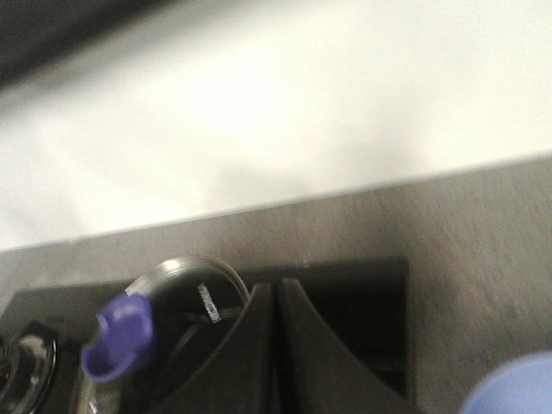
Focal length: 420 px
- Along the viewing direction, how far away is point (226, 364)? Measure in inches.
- 2.9 inches
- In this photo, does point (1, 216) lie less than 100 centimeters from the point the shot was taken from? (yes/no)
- Yes
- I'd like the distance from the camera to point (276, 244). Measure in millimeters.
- 552 millimeters
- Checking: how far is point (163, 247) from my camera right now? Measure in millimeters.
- 662 millimeters
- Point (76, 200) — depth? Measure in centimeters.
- 65.0 centimeters
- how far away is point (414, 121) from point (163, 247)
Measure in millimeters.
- 418 millimeters
